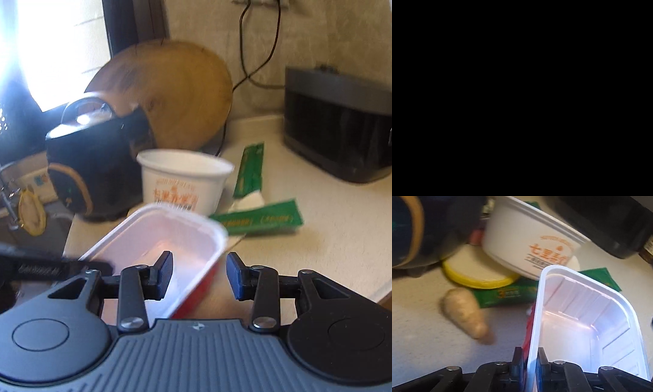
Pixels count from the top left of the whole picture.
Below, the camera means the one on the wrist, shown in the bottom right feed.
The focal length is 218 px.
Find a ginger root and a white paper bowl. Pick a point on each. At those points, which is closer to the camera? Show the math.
Ginger root: at (465, 311), depth ≈ 20.8 cm
White paper bowl: at (526, 244), depth ≈ 23.4 cm
Compare the depths: 20.8 < 23.4
Answer: ginger root
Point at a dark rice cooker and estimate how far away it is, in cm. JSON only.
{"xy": [404, 203], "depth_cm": 14.8}
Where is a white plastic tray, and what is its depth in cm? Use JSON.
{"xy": [584, 329], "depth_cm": 23.5}
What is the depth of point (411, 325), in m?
0.20
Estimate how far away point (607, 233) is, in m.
0.55
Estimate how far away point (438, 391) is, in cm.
7.0
